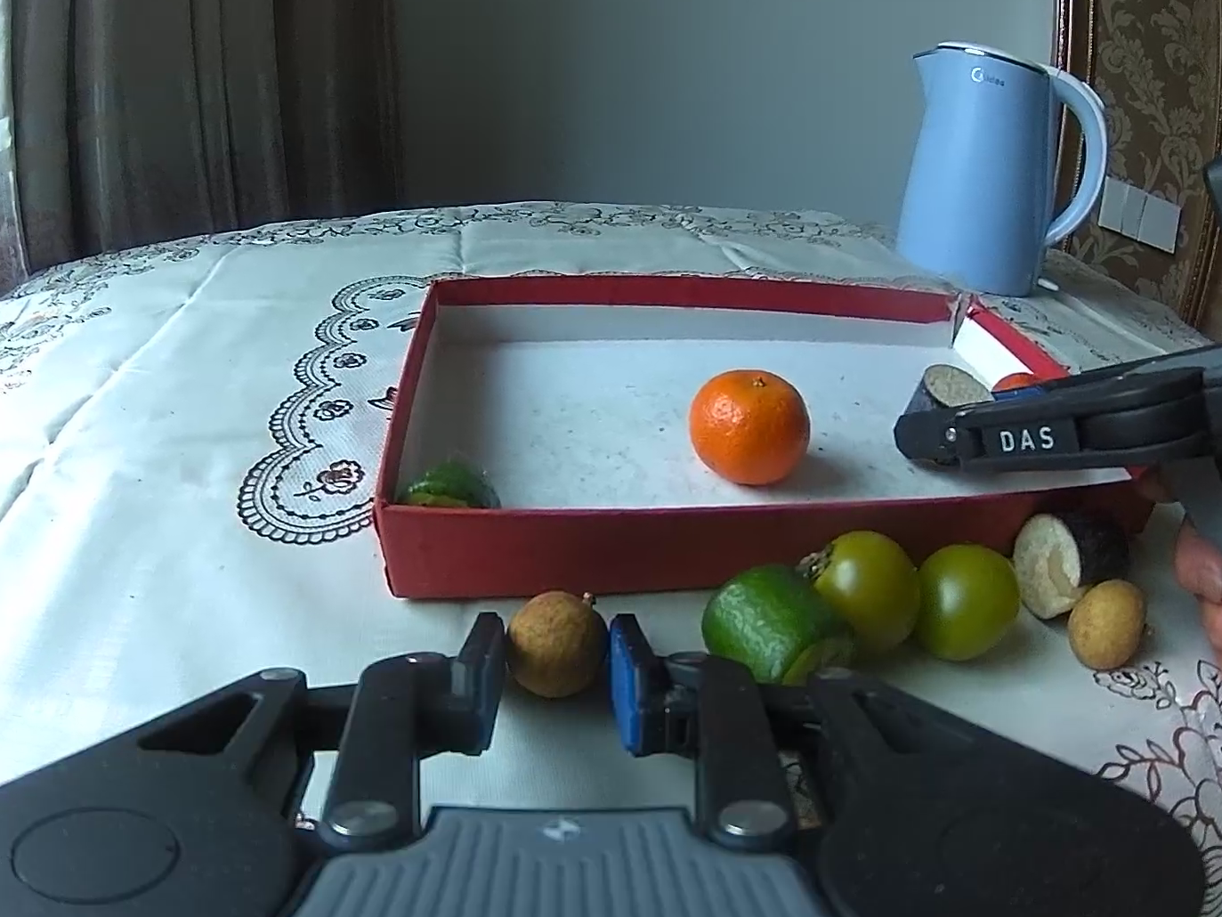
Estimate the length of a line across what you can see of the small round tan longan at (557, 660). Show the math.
Actual size ≈ 2.6 cm
Endpoints: (557, 590), (557, 699)
Apparent size = 699 − 590 = 109 px
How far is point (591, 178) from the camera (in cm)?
118.6
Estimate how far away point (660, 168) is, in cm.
114.9
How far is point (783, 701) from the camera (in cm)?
9.4
